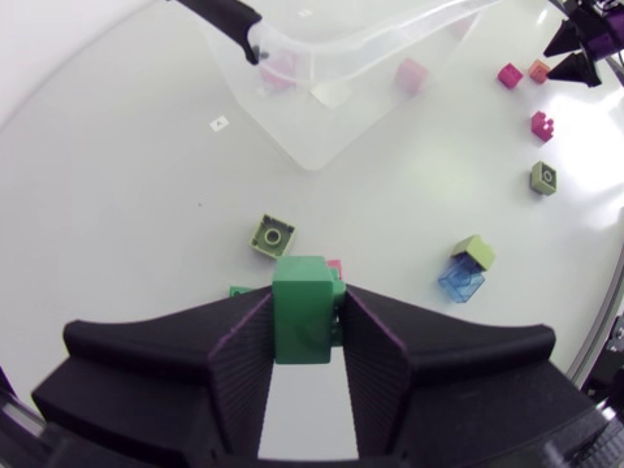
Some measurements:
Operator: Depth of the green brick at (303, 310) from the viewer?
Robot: ~9.7cm
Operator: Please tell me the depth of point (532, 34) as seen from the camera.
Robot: ~37.9cm
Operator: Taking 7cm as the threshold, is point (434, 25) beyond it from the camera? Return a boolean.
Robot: true
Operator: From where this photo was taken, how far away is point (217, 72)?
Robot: ~31.6cm
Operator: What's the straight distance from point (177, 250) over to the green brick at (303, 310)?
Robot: ~20.8cm
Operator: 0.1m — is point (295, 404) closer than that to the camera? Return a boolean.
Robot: false
